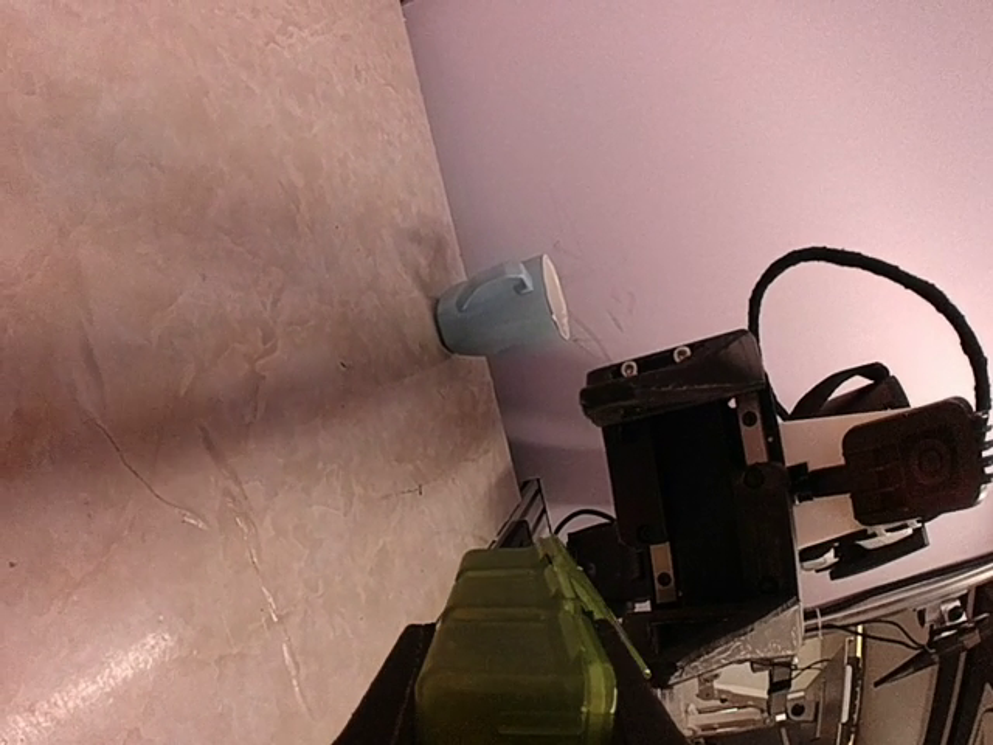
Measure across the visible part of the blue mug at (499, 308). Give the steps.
Physical size ≈ 7.6 cm
Endpoints: (491, 267), (508, 349)
Size in the image = √((508 - 491)² + (349 - 267)²) = 84 px
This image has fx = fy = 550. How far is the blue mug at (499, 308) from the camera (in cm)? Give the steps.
Depth = focal length · physical size / size in the image = 550 · 7.6 / 84 = 49.8 cm
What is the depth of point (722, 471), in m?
0.191
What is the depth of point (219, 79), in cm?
26.2
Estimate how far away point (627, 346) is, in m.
0.676
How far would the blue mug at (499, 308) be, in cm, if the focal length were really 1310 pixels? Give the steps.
Depth = focal length · physical size / size in the image = 1310 · 7.6 / 84 = 118.5 cm
